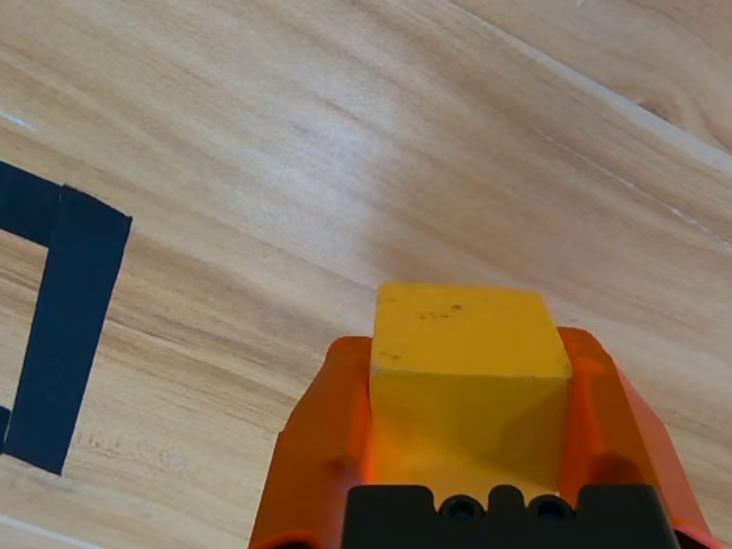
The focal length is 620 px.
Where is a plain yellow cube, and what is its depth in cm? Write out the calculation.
Location: (470, 360)
Endpoints: (371, 391), (567, 398)
Size in pixels = sqrt((567 - 371)^2 + (398 - 391)^2) = 196 px
True size: about 3.9 cm
Depth = focal length * true size / size in pixels = 620 * 3.9 / 196 = 12.3 cm
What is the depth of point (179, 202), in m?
0.170
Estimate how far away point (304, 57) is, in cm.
15.3
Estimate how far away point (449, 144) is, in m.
0.163
